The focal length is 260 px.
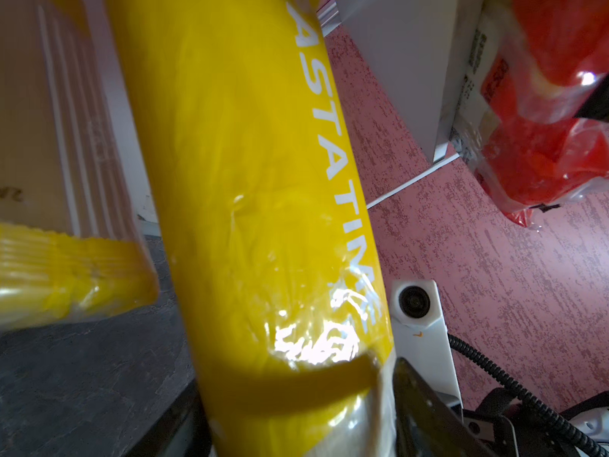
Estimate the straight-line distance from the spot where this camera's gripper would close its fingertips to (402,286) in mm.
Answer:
126

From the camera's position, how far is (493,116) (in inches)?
4.92

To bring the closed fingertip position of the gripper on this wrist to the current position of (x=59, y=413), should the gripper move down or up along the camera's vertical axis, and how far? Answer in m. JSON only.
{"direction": "down", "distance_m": 0.078}

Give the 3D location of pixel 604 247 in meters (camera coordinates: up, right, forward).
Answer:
(-0.036, 0.611, 0.516)

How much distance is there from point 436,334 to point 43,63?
0.247 m

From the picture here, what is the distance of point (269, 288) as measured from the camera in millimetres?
65

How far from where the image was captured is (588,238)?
52.2 centimetres

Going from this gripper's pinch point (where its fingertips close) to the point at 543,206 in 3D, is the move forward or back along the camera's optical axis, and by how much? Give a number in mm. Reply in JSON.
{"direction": "forward", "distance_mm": 48}

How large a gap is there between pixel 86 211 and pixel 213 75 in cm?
6.1

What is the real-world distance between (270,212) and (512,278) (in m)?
0.696

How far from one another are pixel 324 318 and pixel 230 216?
0.036 metres

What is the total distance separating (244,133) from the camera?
6.5 centimetres

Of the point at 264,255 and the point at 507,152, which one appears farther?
the point at 507,152

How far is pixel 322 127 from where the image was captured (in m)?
0.079

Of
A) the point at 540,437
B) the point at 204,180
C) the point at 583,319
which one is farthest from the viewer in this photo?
the point at 583,319

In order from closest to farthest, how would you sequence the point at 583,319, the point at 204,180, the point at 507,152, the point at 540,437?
1. the point at 204,180
2. the point at 507,152
3. the point at 540,437
4. the point at 583,319

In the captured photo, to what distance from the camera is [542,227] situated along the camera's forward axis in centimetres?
54.2

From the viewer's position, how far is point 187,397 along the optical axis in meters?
0.076

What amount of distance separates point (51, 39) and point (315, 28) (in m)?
0.104

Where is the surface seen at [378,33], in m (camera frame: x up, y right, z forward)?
(0.141, 0.057, 0.196)

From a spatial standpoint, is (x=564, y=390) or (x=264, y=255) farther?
(x=564, y=390)

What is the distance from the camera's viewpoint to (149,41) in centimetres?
6.1

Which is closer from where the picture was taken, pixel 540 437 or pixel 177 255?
pixel 177 255

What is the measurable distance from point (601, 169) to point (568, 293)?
64.2cm

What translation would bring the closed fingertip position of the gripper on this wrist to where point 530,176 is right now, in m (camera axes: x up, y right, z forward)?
(0.074, 0.110, 0.029)

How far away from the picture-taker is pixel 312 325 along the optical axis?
6.9cm

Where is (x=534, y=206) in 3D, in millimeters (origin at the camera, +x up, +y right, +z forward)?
(12, 132, 146)
